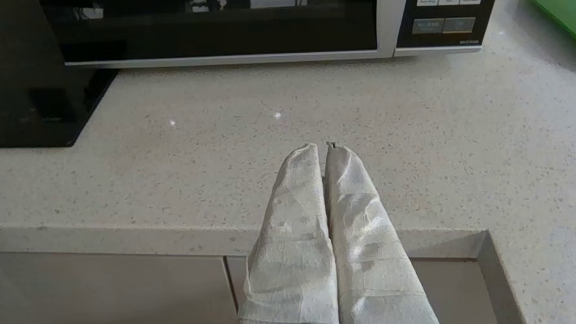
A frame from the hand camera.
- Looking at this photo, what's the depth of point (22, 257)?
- 37.2 cm
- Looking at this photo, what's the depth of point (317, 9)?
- 45.7 cm
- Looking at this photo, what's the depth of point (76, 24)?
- 46.0 cm
